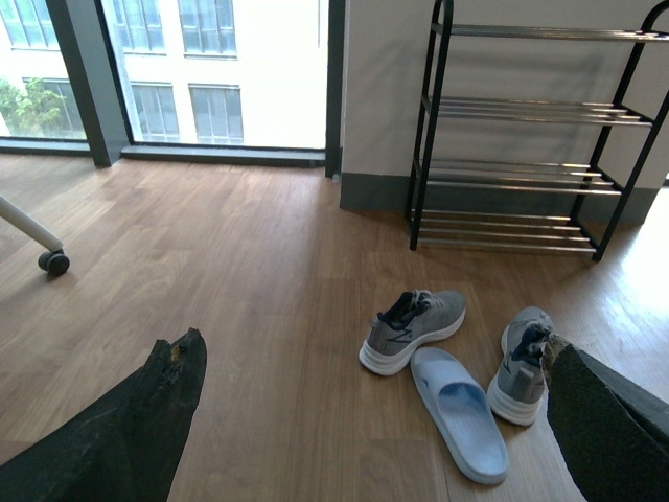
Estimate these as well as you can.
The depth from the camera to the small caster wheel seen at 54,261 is 0.973 m.
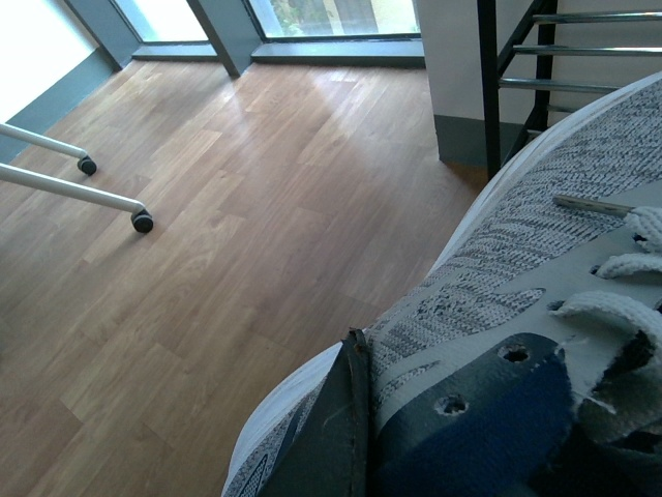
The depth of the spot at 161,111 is 1.511 m.
